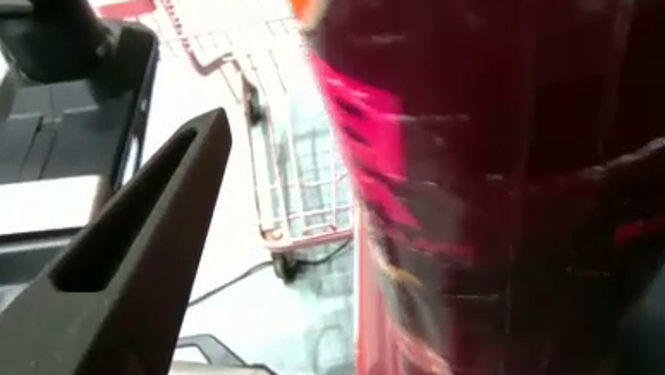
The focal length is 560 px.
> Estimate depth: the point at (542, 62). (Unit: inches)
2.2
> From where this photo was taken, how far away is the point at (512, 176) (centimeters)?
6.8
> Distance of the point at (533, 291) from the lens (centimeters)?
8.7
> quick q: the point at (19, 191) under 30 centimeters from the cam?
no
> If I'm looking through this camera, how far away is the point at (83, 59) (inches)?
21.2
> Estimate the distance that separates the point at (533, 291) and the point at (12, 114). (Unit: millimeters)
557
